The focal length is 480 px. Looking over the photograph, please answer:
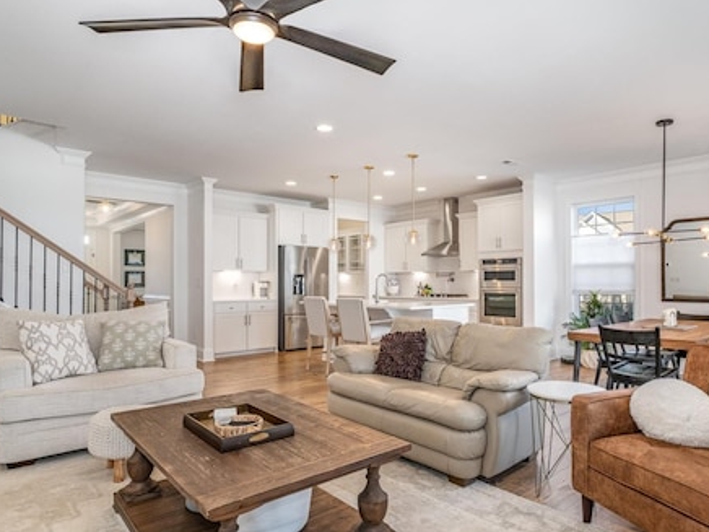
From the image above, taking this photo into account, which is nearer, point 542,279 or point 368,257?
point 542,279

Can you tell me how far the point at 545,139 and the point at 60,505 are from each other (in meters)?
4.85

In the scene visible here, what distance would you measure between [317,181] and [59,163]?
307 cm

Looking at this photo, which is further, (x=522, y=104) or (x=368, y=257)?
(x=368, y=257)

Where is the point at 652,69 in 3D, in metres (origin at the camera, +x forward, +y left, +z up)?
(3.13, -2.05, 1.35)

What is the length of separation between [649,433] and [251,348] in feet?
21.0

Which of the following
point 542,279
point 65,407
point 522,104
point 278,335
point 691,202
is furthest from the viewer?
point 278,335

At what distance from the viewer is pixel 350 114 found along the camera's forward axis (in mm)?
4212

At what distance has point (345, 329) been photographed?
18.7ft

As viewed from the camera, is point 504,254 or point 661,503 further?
point 504,254

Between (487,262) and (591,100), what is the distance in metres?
3.69

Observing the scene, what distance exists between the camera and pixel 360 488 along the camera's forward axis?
266 centimetres

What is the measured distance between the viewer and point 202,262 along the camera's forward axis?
282 inches

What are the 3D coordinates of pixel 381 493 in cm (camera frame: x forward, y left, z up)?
(198, -12, -97)

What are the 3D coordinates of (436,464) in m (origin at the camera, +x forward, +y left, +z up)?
(2.72, -0.49, -1.17)

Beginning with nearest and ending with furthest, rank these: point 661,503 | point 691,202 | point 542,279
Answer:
1. point 661,503
2. point 691,202
3. point 542,279

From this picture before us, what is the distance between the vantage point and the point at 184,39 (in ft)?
9.97

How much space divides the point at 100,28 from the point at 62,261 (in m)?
4.25

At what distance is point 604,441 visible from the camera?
2.09m

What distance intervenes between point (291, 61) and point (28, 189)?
3935 mm

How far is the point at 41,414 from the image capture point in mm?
3128

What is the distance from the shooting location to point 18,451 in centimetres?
307

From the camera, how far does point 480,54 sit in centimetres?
303
